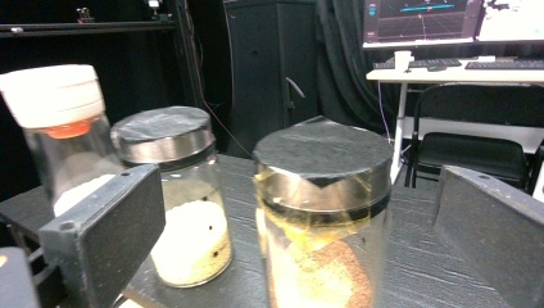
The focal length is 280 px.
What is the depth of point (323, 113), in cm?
230.6
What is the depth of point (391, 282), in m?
0.174
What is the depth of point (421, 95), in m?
1.093
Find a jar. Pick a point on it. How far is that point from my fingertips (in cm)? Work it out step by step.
Where the fingertips would meet: pixel (293, 169), depth ≈ 11.2 cm
Jar: pixel (163, 136), depth ≈ 14.1 cm
Forward = object depth - fingertip depth = 14.1 - 11.2 = 2.9 cm
Right of the fingertips ≈ -6.4 cm
Down from the fingertips ≈ -1.5 cm
Distance = √(forward² + right² + down²) = √(2.9² + (-6.4)² + (-1.5)²) = 7.2 cm
